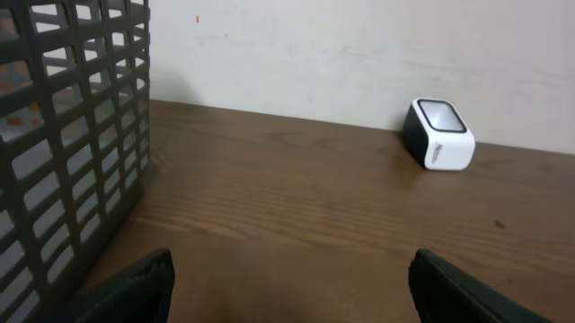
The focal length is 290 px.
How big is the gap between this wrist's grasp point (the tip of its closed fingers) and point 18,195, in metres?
0.16

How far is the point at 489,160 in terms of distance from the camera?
556 millimetres

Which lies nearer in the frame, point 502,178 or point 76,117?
point 76,117

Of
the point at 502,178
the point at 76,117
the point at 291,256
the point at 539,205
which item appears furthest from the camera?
the point at 502,178

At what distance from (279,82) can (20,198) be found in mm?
472

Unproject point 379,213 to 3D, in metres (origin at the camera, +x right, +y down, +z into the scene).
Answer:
(0.118, 0.068, 0.383)

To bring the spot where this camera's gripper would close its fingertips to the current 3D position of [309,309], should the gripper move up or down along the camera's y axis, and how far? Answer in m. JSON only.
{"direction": "down", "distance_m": 0.098}

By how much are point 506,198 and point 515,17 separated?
31.6 cm

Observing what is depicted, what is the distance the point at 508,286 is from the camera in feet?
1.00

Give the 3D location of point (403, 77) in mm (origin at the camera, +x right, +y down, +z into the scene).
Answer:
(220, -163, 561)

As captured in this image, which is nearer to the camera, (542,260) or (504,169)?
(542,260)

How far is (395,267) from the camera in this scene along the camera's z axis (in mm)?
309

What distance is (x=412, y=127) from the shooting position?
0.52 metres

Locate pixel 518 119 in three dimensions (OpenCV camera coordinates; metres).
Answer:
(0.472, -0.088, 0.596)

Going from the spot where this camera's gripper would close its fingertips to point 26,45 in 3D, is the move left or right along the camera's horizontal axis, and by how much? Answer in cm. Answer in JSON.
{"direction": "left", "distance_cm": 13.2}

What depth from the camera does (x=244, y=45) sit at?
54.5 cm

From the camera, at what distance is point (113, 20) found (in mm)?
218

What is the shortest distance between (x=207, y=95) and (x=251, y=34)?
0.504 feet

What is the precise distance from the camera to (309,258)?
1.003 feet

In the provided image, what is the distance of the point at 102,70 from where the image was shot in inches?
8.49

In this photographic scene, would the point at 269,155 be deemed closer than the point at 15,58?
No

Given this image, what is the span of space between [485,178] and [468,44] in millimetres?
243

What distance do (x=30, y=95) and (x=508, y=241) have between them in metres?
0.49

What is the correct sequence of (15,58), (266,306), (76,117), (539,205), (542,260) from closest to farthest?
(15,58)
(76,117)
(266,306)
(542,260)
(539,205)

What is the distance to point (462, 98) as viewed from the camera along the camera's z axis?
57.8cm

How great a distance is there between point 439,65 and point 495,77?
114mm

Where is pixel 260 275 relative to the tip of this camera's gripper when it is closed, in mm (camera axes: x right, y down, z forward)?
(-28, 77, 187)
